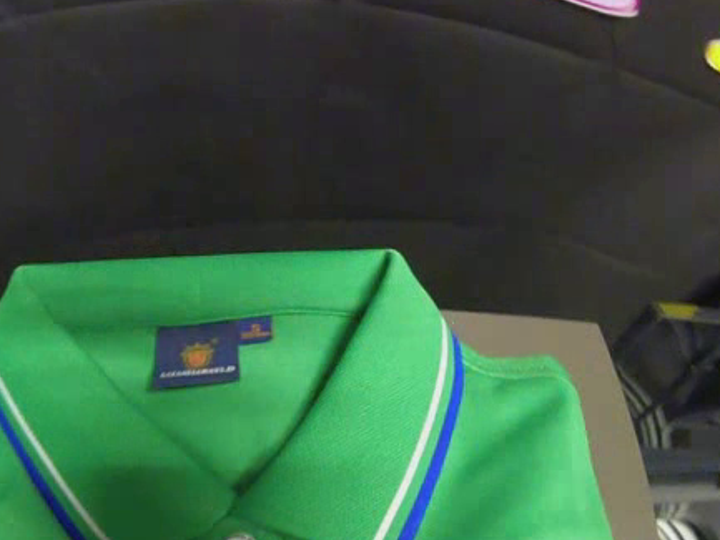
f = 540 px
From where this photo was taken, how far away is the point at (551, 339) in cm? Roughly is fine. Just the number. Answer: 23
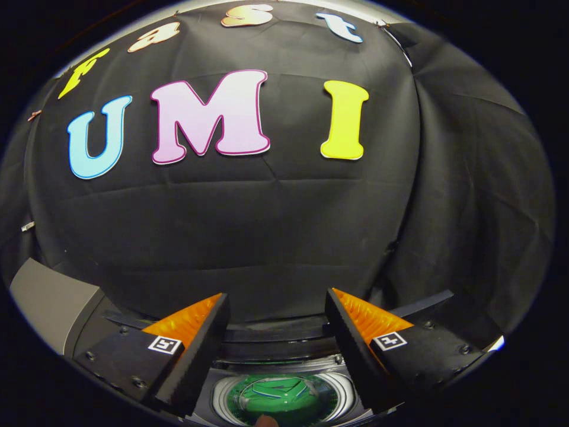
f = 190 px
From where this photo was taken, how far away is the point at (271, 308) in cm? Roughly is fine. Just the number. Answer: 70
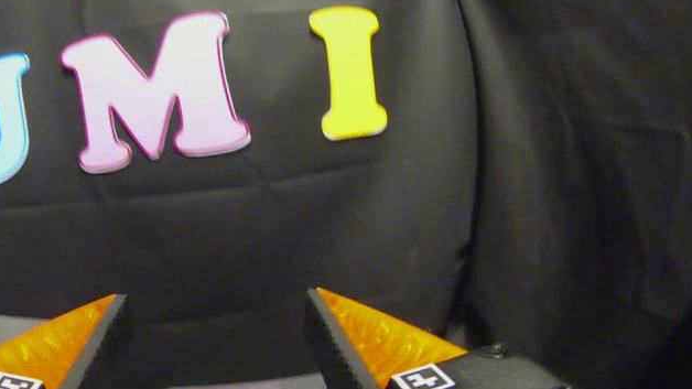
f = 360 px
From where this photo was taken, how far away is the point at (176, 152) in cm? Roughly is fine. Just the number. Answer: 63
